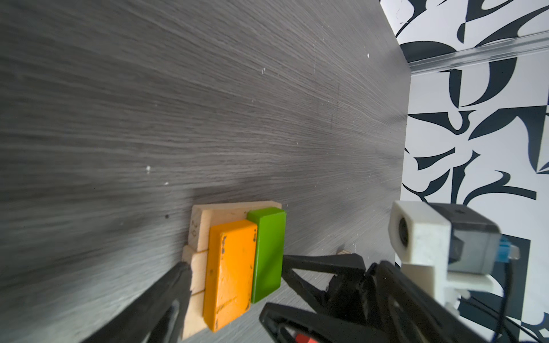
Does the extended centerline of the gripper come within 20mm of the orange block at <231, 247>? Return JSON.
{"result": false}

